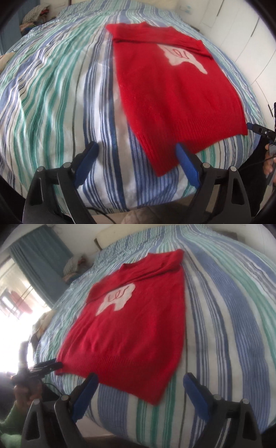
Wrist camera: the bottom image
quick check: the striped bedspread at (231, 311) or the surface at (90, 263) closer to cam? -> The striped bedspread at (231, 311)
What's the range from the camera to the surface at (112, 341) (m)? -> 0.196 m
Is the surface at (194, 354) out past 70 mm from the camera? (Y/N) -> Y
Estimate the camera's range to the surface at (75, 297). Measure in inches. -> 23.4 in
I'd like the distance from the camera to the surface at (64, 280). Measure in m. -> 1.617 m
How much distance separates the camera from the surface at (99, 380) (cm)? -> 16.6 cm
